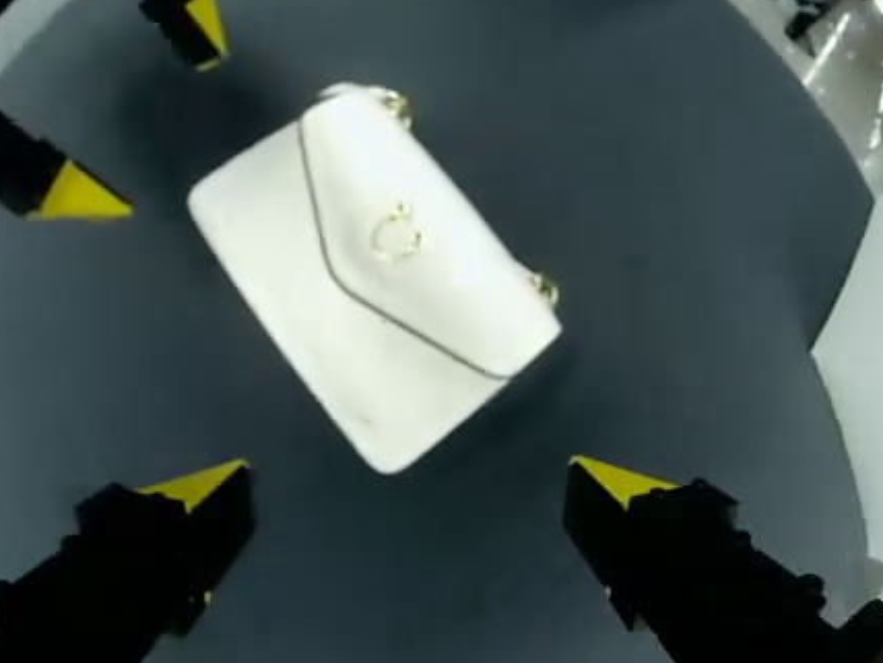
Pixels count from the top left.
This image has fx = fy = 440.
Width across the bag, please. Measure in centimeters.
Answer:
13.0
What's the depth to the bag (centimeters)?
Answer:
22.6
